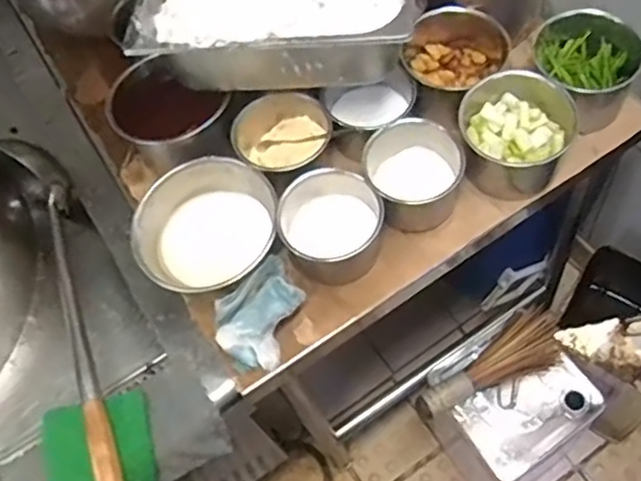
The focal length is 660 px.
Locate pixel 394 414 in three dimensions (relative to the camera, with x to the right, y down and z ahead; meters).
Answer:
(0.171, 0.392, 1.479)

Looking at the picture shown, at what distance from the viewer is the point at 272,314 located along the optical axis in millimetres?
732

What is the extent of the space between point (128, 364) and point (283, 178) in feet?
1.048

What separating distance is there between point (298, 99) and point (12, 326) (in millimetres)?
477

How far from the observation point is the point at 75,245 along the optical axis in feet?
3.136

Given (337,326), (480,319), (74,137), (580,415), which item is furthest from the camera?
(480,319)

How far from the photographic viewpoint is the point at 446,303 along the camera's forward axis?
153.4 cm

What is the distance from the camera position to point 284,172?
788mm

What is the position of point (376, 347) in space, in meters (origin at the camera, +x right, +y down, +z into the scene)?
(0.138, 0.257, 1.576)

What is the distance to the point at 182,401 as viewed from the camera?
796mm

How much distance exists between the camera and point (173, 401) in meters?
0.799

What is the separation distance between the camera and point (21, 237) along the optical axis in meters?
0.966

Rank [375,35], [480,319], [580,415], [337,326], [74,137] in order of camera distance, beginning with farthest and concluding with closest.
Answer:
1. [480,319]
2. [580,415]
3. [74,137]
4. [337,326]
5. [375,35]

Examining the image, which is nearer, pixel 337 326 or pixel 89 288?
pixel 337 326

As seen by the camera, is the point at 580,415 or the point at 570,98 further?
the point at 580,415

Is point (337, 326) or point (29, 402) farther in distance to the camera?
point (29, 402)

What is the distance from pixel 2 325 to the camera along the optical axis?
895mm

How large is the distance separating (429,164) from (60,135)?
1.790 feet

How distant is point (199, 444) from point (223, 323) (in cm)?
15.3

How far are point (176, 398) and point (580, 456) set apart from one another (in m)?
0.934

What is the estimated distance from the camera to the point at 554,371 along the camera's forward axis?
1.101 metres

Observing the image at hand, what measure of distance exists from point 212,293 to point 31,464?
0.267 metres

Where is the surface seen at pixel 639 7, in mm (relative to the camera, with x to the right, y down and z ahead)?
(497, -362, 971)
